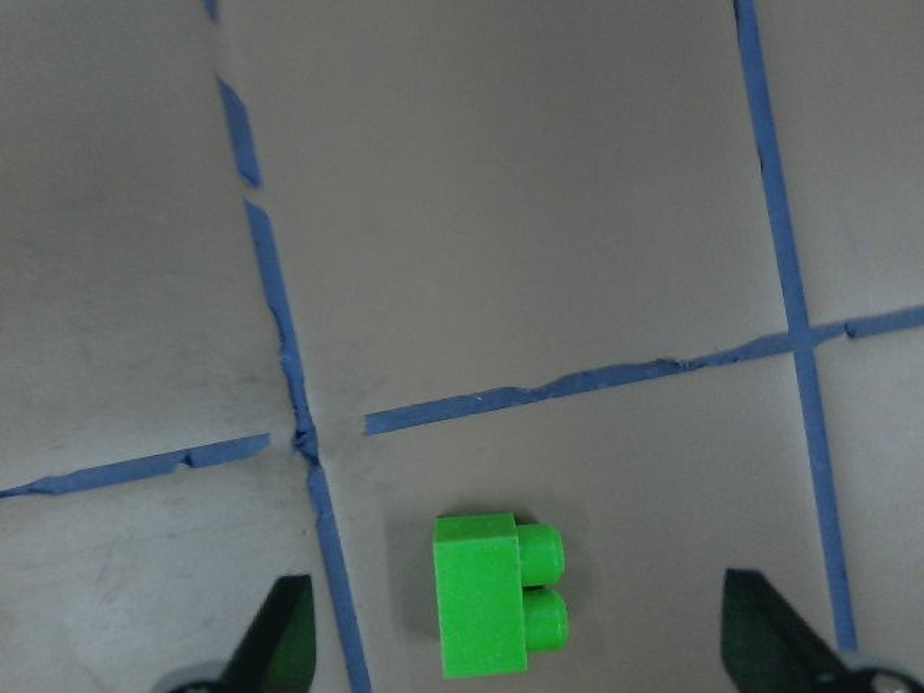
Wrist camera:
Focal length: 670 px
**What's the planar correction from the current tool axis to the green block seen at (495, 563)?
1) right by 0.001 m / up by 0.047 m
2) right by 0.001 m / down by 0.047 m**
2) right by 0.001 m / down by 0.047 m

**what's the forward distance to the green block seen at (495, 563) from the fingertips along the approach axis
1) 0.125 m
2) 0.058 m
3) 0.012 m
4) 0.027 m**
1) 0.125 m

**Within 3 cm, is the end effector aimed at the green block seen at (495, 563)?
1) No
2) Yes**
1) No

